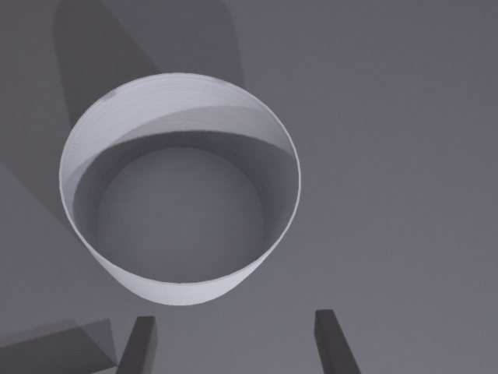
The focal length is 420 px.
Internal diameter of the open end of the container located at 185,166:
124 millimetres
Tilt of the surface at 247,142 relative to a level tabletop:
86°
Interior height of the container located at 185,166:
77 millimetres
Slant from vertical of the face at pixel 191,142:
5°
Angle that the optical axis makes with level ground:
63°
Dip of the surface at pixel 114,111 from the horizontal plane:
88°
